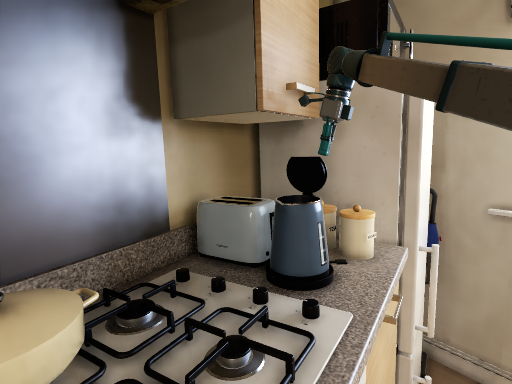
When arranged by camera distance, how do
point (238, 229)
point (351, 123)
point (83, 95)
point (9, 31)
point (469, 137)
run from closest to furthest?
point (9, 31)
point (83, 95)
point (238, 229)
point (351, 123)
point (469, 137)

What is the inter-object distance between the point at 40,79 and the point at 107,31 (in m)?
0.215

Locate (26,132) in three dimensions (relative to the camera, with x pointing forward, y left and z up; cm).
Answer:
(63.1, 46.3, 12.0)

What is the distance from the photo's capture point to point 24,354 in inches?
14.81

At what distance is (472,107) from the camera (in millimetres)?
470

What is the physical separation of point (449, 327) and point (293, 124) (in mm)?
1473

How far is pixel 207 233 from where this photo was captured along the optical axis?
3.184ft

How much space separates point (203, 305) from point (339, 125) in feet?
2.621

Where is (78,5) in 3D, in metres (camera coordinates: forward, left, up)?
(0.703, 0.399, 0.419)

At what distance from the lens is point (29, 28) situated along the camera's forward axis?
626 mm

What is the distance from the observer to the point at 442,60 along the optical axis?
5.305ft

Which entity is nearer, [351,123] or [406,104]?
[406,104]

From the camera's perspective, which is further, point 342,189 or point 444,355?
point 444,355

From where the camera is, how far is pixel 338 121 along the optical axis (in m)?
0.830

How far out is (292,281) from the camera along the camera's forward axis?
2.520ft

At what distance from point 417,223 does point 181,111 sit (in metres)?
0.852

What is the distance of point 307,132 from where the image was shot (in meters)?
1.213

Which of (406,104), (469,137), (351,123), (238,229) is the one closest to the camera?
(238,229)

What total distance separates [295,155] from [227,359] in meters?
0.889

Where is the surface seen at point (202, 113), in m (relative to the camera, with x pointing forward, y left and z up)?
(0.899, 0.154, 0.226)

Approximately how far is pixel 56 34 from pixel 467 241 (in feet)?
6.214

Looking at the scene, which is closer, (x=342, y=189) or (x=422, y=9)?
(x=342, y=189)

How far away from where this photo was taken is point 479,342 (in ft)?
5.362
